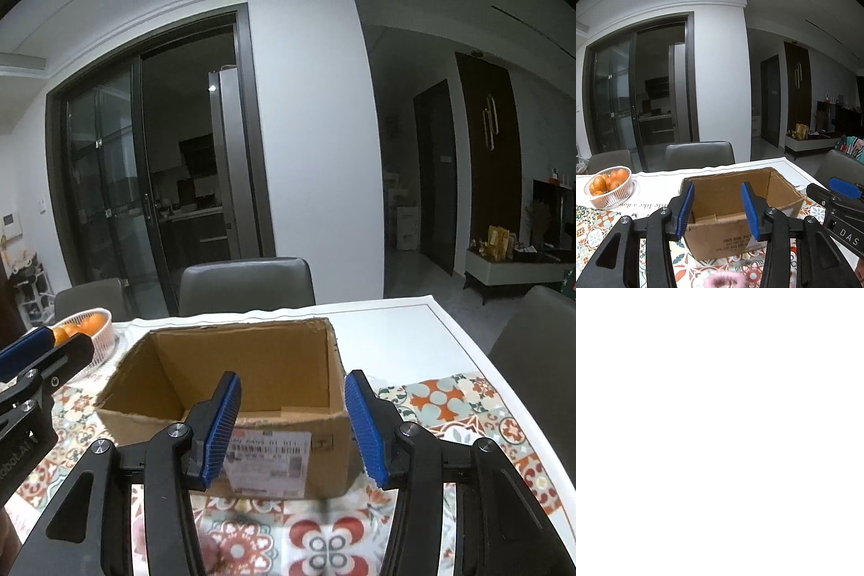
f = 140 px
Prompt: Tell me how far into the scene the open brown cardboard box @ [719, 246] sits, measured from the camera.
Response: roughly 20.4 centimeters

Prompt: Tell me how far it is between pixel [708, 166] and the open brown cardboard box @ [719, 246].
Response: roughly 49.6 centimeters

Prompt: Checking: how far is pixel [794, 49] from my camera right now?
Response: roughly 193.5 centimeters

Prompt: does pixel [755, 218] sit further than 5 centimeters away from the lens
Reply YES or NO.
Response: YES

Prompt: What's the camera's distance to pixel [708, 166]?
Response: roughly 69.1 centimeters

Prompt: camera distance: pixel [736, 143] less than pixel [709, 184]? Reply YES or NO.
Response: NO

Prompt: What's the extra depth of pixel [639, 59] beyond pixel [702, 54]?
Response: roughly 121.7 centimeters

